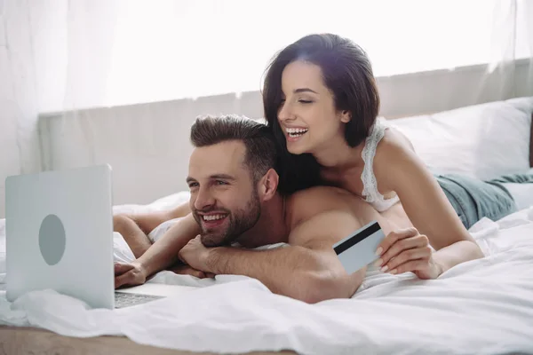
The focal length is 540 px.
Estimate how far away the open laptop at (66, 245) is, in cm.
98.5
